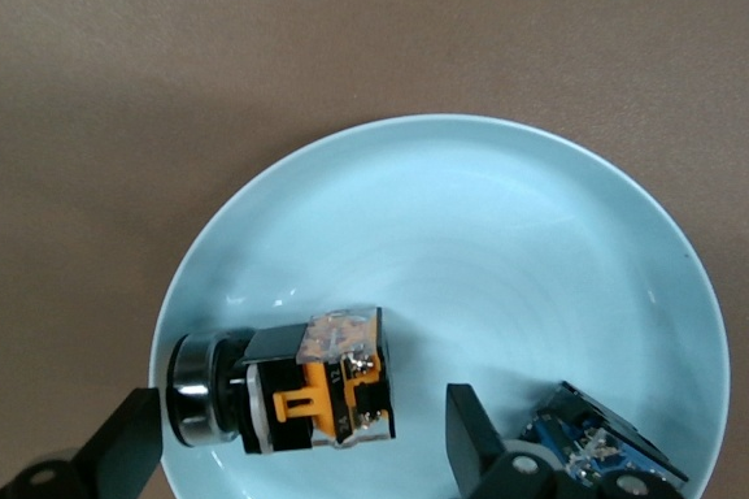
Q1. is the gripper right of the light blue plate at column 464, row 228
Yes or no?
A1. No

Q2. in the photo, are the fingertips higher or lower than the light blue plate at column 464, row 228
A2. In the photo, the fingertips appear lower than the light blue plate at column 464, row 228.

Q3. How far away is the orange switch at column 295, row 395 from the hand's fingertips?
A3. Around 2.1 cm to the orange switch at column 295, row 395.

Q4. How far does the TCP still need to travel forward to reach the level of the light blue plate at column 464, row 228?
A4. Roughly 1.1 cm.

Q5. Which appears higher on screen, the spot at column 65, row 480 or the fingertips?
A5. In the image, the fingertips appear higher than the spot at column 65, row 480.

